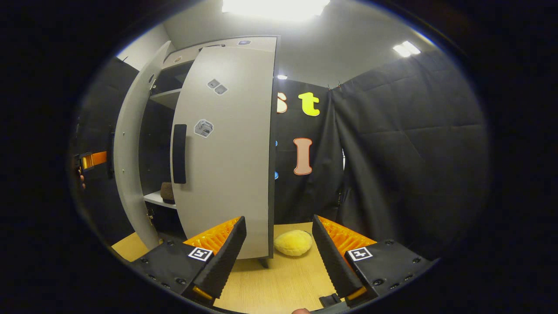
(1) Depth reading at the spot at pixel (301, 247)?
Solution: approx. 18.6 inches
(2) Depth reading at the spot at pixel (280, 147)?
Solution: approx. 40.1 inches
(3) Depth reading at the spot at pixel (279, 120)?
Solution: approx. 40.4 inches
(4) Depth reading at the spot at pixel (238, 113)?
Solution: approx. 11.4 inches
